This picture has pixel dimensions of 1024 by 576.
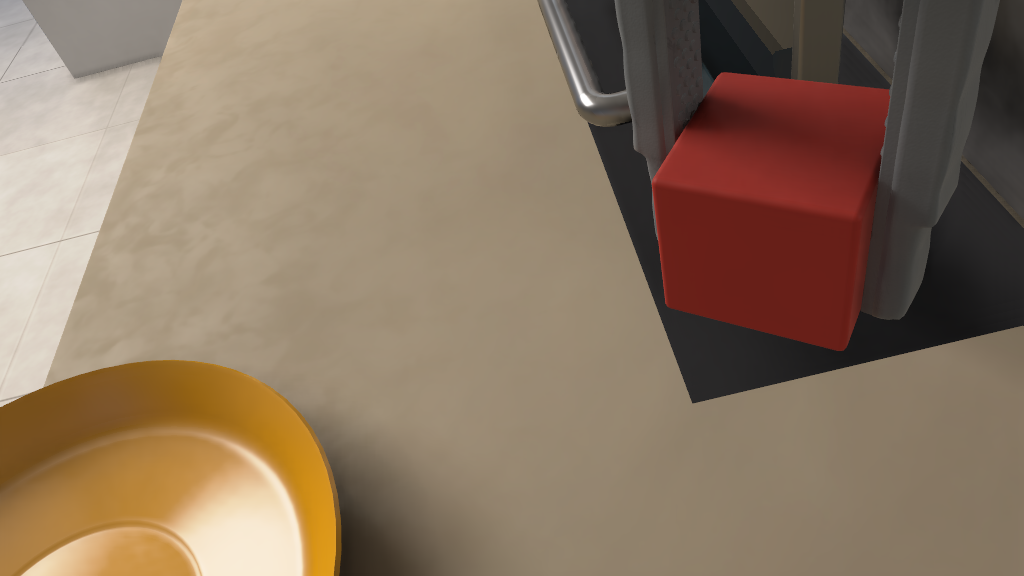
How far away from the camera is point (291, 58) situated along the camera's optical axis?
70.3 centimetres

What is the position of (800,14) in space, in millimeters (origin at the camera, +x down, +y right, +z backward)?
(-107, 113, -318)

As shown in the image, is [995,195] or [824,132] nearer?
[824,132]

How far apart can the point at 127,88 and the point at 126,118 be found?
0.192 metres

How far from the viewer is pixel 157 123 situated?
67.1 cm

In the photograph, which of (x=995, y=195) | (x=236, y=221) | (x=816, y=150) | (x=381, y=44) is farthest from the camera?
(x=381, y=44)

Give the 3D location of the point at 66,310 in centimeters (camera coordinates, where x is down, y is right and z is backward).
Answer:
(4.9, -97.1, -177.6)

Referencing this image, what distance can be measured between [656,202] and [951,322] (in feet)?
0.774

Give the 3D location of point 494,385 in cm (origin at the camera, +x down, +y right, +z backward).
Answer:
(4.9, -0.9, -40.6)

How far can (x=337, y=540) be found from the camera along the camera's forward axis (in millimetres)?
316

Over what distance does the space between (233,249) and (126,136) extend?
2001 millimetres

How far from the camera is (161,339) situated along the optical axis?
482mm

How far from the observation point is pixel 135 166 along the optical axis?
62.9cm

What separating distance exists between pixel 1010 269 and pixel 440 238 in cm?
30.2

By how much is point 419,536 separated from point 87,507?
0.168 meters

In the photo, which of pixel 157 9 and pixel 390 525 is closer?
pixel 390 525

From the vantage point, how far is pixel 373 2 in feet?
2.456

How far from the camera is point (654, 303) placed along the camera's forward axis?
1.387 ft

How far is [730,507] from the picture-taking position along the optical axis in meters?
0.336

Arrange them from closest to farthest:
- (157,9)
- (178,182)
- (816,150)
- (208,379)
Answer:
(816,150) < (208,379) < (178,182) < (157,9)

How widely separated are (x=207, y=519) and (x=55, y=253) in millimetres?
1841

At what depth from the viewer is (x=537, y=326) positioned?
0.428 metres

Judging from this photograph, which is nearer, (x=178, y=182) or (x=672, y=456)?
(x=672, y=456)
